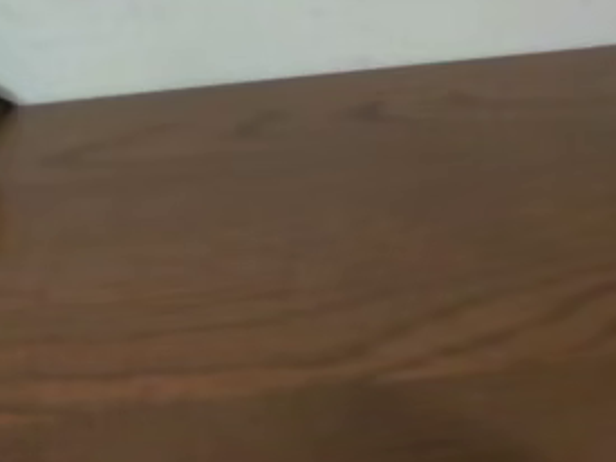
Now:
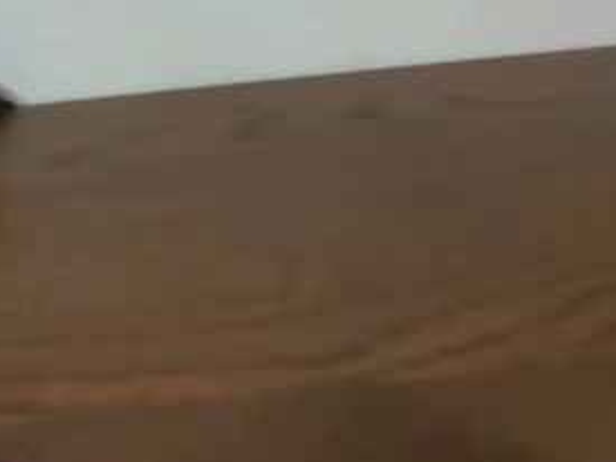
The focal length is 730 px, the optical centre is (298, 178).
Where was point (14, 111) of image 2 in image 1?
[14, 110]
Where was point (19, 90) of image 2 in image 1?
[19, 90]
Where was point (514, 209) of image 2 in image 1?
[513, 208]
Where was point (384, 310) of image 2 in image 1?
[383, 309]
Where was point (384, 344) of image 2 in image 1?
[383, 343]
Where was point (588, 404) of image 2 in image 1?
[587, 404]
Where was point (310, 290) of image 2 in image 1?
[309, 289]
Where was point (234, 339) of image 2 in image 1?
[232, 338]
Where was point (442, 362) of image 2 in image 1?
[441, 361]
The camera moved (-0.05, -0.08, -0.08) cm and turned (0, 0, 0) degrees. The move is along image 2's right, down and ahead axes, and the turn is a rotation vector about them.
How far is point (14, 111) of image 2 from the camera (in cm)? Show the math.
Same point in image 1: (14, 110)
Lens distortion: small
Corrected for the turn = (14, 110) rotated by (0, 0, 0) degrees = (14, 110)
Parallax in y = 110 − 111 = -1 px, too small to triangulate
Estimated depth ≈ 57.7 cm
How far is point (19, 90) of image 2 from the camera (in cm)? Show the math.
Same point in image 1: (19, 90)
Lens distortion: small
Corrected for the turn = (19, 90) rotated by (0, 0, 0) degrees = (19, 90)
Parallax in x = 19 − 19 = 0 px, too small to triangulate
Estimated depth ≈ 58.2 cm
